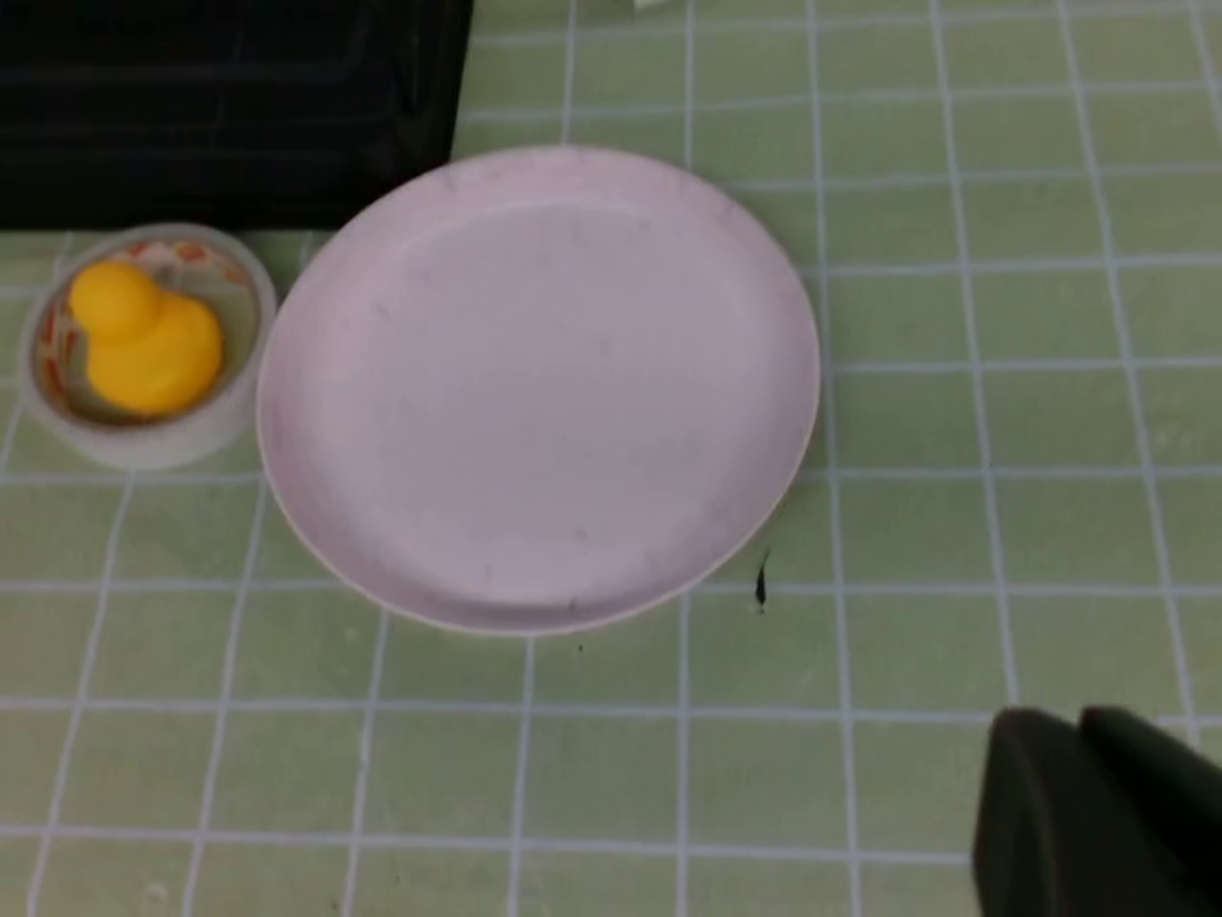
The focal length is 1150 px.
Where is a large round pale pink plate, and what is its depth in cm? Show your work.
Location: (541, 377)
Edges: (260, 389), (818, 389)
Span in the image = 818 - 260 = 558 px
True span ≈ 19.1 cm
Distance = focal length * true span / span in the image = 1150 * 19.1 / 558 = 39.4 cm
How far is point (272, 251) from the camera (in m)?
0.441
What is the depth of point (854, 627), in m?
0.356
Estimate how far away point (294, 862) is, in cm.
34.2
